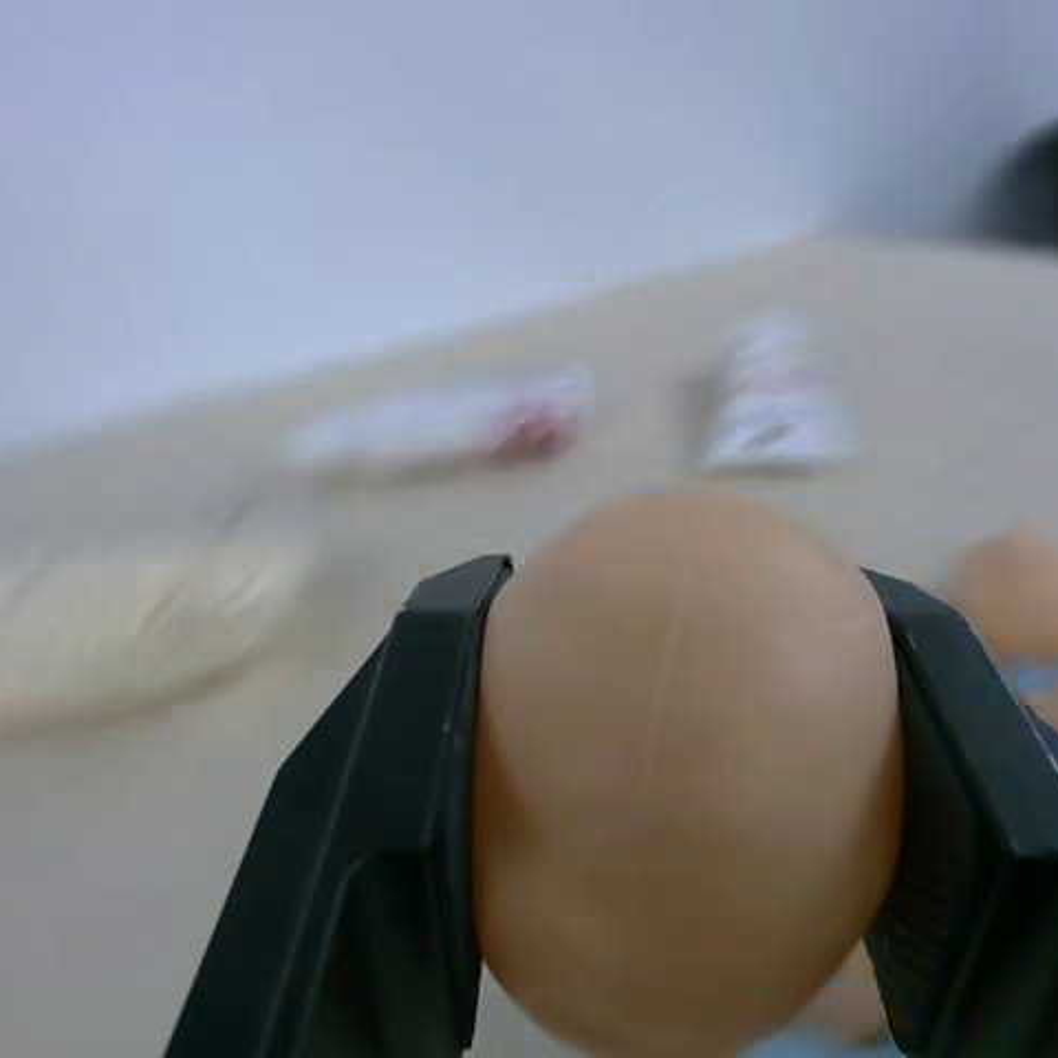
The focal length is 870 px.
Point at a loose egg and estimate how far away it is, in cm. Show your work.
Location: (682, 759)
Endpoints: (477, 775), (898, 775)
Apparent size = 898 - 477 = 421 px
Actual size ≈ 3.4 cm
Depth = focal length * actual size / apparent size = 870 * 3.4 / 421 = 7.0 cm
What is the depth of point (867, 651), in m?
0.072
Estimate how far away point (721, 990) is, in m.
0.065
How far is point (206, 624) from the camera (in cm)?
28.4
